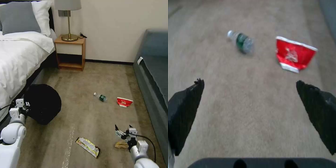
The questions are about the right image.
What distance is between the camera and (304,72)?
0.520 meters

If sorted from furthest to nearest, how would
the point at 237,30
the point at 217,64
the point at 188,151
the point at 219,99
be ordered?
1. the point at 237,30
2. the point at 217,64
3. the point at 219,99
4. the point at 188,151

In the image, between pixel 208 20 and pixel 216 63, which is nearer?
pixel 216 63

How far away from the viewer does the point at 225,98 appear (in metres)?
0.413

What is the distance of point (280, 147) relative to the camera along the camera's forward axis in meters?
0.335

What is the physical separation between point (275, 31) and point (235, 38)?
10.27 inches

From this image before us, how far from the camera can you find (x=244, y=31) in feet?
2.281

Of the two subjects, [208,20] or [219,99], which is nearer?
[219,99]

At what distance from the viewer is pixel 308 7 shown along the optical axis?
95.7 cm

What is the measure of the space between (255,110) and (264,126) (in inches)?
2.05

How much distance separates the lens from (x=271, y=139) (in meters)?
0.345

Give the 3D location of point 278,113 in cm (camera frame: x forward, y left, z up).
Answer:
(39.6, -8.8, -7.6)

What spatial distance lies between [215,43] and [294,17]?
0.579m

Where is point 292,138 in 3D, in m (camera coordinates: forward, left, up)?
(0.353, -0.122, -0.123)

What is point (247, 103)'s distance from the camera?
1.338 ft

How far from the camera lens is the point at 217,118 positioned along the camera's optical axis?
367 mm

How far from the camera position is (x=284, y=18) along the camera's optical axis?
0.813 m

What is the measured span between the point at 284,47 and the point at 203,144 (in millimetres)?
419

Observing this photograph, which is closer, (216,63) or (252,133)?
(252,133)

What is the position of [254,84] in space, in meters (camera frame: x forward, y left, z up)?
(0.462, -0.007, 0.000)

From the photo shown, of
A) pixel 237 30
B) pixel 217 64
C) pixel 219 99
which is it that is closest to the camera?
pixel 219 99

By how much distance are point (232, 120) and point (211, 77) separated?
0.185 m

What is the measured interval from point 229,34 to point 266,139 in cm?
45.3
